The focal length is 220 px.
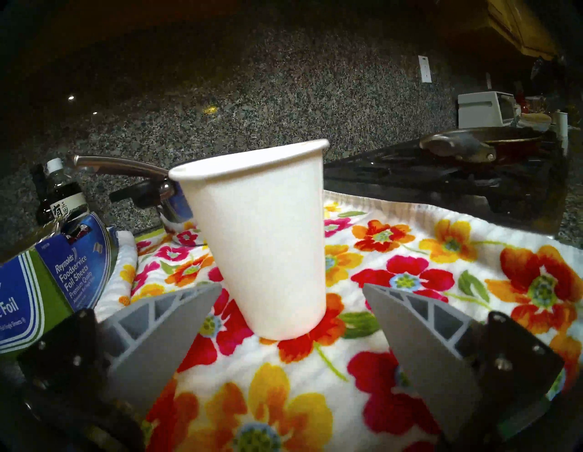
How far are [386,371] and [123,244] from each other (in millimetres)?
371

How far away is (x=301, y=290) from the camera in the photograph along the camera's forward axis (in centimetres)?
11.8

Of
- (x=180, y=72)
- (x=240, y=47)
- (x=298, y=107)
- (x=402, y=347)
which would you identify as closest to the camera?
(x=402, y=347)

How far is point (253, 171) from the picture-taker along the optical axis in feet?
0.27

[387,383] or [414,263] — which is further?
[414,263]

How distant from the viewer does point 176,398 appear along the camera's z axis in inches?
3.98

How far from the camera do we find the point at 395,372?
9.6 cm

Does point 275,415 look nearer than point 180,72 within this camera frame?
Yes

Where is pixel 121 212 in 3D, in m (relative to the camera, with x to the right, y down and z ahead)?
(-0.385, -0.032, 0.461)

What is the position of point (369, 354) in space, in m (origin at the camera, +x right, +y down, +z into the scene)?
(0.042, 0.067, 0.110)

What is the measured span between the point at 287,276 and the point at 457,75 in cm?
138.9

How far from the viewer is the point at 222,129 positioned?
0.52 meters

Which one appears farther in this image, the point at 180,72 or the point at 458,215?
the point at 180,72

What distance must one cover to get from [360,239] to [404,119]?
78.7cm

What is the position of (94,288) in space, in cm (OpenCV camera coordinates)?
(-21.0, 6.5, 20.3)

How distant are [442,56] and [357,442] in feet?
4.36

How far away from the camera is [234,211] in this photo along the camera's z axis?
0.288ft

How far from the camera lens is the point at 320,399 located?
9.4cm

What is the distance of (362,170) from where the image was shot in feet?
1.44

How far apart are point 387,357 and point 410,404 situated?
2.7cm

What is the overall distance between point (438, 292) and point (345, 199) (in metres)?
0.21

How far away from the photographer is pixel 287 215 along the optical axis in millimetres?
95

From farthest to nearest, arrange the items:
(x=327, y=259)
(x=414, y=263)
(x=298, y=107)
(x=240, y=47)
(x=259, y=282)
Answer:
(x=298, y=107) → (x=240, y=47) → (x=327, y=259) → (x=414, y=263) → (x=259, y=282)
